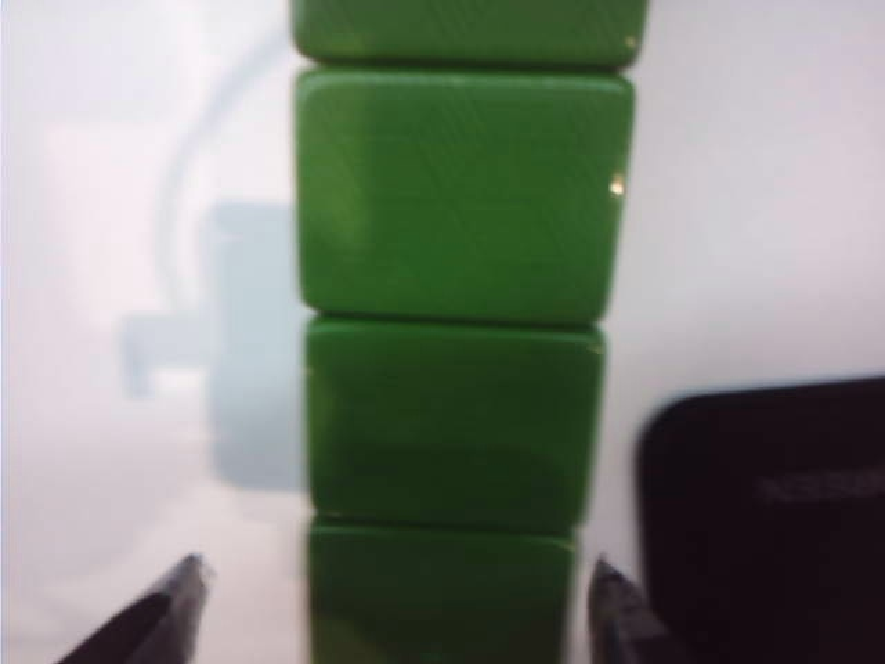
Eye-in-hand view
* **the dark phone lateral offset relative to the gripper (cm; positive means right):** 8
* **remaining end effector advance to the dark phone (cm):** 4
